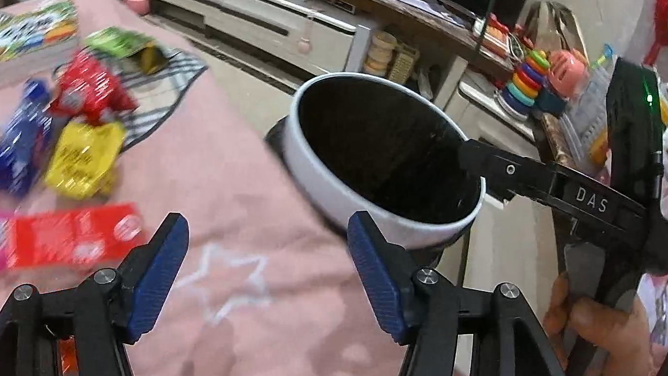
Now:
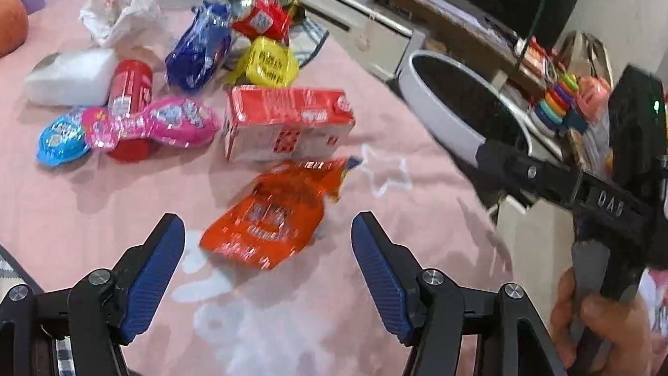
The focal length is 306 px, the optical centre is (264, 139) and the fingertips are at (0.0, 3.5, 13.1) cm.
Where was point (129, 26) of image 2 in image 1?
out of view
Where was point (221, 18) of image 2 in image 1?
[35, 104]
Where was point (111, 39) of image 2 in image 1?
out of view
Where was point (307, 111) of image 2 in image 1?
[83, 243]
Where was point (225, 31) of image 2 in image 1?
[39, 120]
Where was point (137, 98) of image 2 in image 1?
out of view
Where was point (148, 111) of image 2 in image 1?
out of view
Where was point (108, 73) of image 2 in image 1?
out of view
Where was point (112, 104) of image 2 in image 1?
out of view
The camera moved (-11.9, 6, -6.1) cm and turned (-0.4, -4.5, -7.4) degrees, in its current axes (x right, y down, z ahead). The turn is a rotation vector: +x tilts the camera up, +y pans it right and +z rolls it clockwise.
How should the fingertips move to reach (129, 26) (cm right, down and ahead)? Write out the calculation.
In image 1: out of view, so can't triangulate
Estimated depth ≈ 23.4 cm
Right of the camera ≈ -11.7 cm
Down from the camera ≈ -9.8 cm
Offset = (right, down, depth) − fingertips = (-11.7, -9.8, 23.4) − (0.0, 3.5, 13.1) = (-11.7, -13.3, 10.3) cm
Is that point where the fingertips would close? no
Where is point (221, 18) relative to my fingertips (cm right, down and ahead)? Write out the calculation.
In image 1: (35, 104)
Lens distortion: too large to triangulate
Estimated depth ≈ 26.1 cm
Right of the camera ≈ -4.0 cm
Down from the camera ≈ -11.0 cm
Offset = (right, down, depth) − fingertips = (-4.0, -11.0, 26.1) − (0.0, 3.5, 13.1) = (-4.0, -14.5, 13.0) cm
Is that point where the fingertips would close? no
